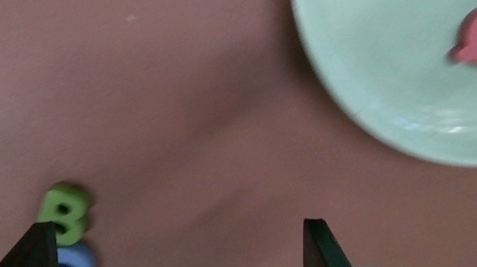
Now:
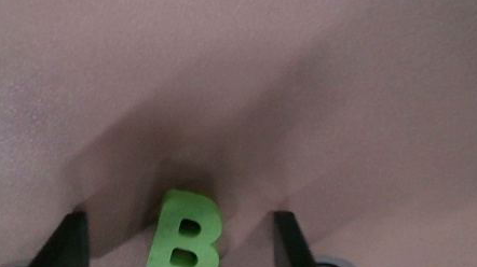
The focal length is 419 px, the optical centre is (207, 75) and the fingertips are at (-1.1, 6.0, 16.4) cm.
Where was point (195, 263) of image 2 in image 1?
[65, 231]
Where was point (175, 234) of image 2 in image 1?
[52, 213]
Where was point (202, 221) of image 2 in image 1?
[70, 206]
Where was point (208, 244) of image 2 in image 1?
[74, 220]
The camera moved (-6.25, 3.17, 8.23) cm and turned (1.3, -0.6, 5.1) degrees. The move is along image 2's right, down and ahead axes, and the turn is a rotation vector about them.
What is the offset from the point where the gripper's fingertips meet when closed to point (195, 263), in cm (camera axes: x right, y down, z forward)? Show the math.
Match in image 1: (65, 231)
Lens distortion: small
With the camera's turn undone = (65, 231) rotated by (-1.3, 0.6, -5.1) degrees = (84, 253)
Parallax in x = 84 - 195 = -111 px
Pixels from centre = 84 - 207 = -123 px
Depth = (focal length * move right - pixels from centre * move ahead) / parallax = (419 * (-6.25) - (-123) * 8.23) / (-111) = (-2618.75 - (-1012.29)) / (-111) = -1606.46 / (-111) = 14.5 cm
Right of the camera = (x - centre x) * depth / focal length = (195 - 207) * 14.5 / 419 = -0.4 cm
Down from the camera = (y - centre y) * depth / focal length = (263 - 75) * 14.5 / 419 = 6.5 cm
Offset = (right, down, depth) - fingertips = (-0.4, 6.5, 14.5) - (-1.1, 6.0, 16.4) = (0.7, 0.5, -1.9) cm
Between the fingers? yes
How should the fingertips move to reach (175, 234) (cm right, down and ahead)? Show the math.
Match in image 1: (52, 213)
Lens distortion: small
With the camera's turn undone = (52, 213) rotated by (-1.3, 0.6, -5.1) degrees = (69, 236)
Parallax in x = 69 - 175 = -106 px
Pixels from centre = 69 - 207 = -138 px
Depth = (focal length * move right - pixels from centre * move ahead) / parallax = (419 * (-6.25) - (-138) * 8.23) / (-106) = (-2618.75 - (-1135.74)) / (-106) = -1483.01 / (-106) = 14.0 cm
Right of the camera = (x - centre x) * depth / focal length = (175 - 207) * 14.0 / 419 = -1.1 cm
Down from the camera = (y - centre y) * depth / focal length = (234 - 75) * 14.0 / 419 = 5.3 cm
Offset = (right, down, depth) - fingertips = (-1.1, 5.3, 14.0) - (-1.1, 6.0, 16.4) = (0.0, -0.7, -2.4) cm
Between the fingers? yes
